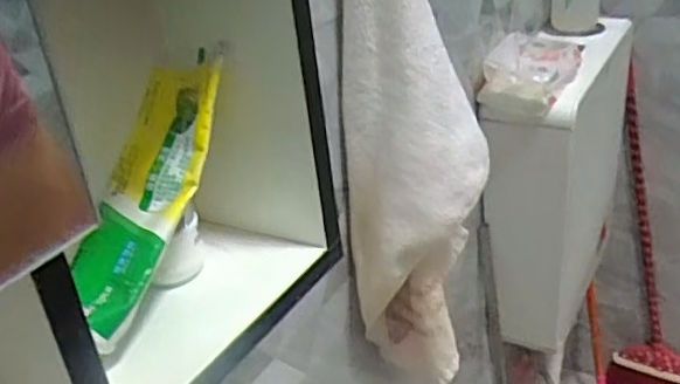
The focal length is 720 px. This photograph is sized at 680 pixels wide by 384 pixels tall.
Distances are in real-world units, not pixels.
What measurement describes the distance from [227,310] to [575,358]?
4.790 feet

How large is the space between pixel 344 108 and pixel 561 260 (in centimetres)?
61.9

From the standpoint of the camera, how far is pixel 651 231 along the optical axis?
1.574 metres

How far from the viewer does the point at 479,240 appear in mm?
1009

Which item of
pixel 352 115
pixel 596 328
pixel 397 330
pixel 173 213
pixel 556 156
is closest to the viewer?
pixel 173 213

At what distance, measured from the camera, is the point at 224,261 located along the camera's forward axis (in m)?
0.451

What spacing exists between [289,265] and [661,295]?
1.405m

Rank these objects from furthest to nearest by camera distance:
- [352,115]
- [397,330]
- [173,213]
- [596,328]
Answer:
[596,328], [397,330], [352,115], [173,213]

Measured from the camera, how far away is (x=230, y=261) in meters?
0.452

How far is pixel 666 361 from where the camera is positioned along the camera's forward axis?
1.632 meters

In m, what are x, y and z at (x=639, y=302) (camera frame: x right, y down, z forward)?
(0.675, 0.249, 1.629)

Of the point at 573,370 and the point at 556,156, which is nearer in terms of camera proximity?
the point at 556,156

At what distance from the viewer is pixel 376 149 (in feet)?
2.036

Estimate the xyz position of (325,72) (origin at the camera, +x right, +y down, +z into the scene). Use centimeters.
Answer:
(-1.2, -10.2, 61.5)

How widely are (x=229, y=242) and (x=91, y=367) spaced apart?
0.542ft

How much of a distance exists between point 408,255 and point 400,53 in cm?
17.8

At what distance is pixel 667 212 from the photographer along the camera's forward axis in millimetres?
1562

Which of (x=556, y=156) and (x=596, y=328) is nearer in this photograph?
(x=556, y=156)

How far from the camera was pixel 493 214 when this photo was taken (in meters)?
0.990

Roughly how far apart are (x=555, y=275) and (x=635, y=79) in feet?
1.278

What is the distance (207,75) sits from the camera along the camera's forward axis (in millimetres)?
413

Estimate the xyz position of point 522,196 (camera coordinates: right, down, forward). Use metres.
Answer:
(0.253, 0.006, 1.000)
